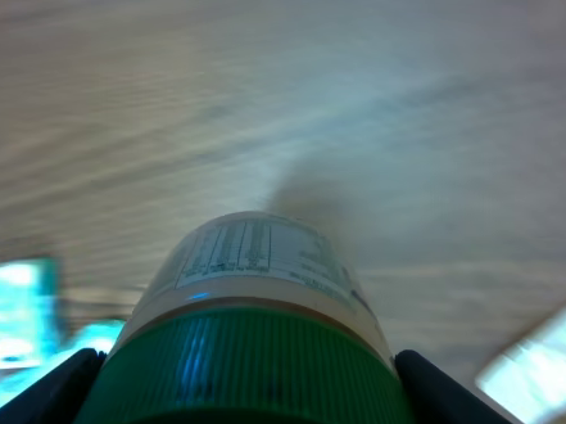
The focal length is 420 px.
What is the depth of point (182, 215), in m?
0.297
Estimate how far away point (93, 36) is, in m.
0.300
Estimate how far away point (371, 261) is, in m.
0.279
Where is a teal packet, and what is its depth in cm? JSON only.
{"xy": [12, 287], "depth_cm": 28.9}
